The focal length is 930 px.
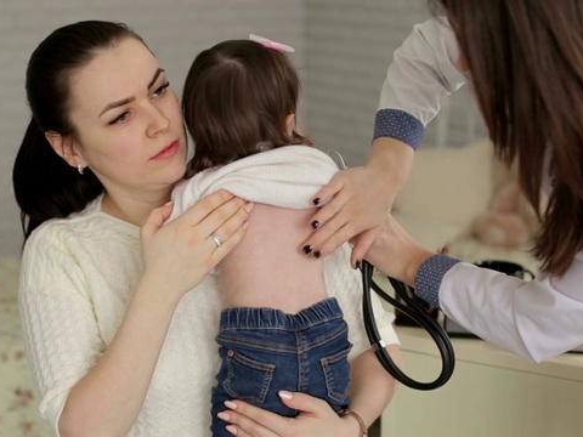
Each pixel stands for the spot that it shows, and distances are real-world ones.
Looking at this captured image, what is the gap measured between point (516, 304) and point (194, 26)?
10.1ft

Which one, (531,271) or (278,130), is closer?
(278,130)

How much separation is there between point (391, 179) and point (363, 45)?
244cm

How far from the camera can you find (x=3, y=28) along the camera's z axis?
12.0ft

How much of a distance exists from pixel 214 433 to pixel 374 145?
55cm

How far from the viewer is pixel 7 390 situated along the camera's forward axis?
106 inches

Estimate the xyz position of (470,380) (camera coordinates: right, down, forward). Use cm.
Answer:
(43, 39, 225)

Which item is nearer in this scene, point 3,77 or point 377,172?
point 377,172

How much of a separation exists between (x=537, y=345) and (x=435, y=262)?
19 centimetres

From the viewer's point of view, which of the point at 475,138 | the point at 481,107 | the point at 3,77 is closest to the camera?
the point at 481,107

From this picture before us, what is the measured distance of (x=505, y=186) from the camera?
273cm

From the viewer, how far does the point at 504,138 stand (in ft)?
3.44

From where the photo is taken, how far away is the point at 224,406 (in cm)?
136

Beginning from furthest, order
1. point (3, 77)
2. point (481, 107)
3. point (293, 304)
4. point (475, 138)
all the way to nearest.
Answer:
1. point (3, 77)
2. point (475, 138)
3. point (293, 304)
4. point (481, 107)

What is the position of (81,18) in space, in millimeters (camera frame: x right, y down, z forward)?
(-859, -820, 3814)

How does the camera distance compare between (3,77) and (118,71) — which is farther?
(3,77)

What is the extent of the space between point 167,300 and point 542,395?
122cm

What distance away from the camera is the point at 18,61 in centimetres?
371

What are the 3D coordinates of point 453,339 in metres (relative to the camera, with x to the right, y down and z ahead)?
(0.40, 0.30, 2.27)

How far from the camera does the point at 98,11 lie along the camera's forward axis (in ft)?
12.6

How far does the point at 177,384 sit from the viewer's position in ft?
4.63

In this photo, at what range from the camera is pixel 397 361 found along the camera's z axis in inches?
60.6

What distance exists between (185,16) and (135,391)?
2993 millimetres
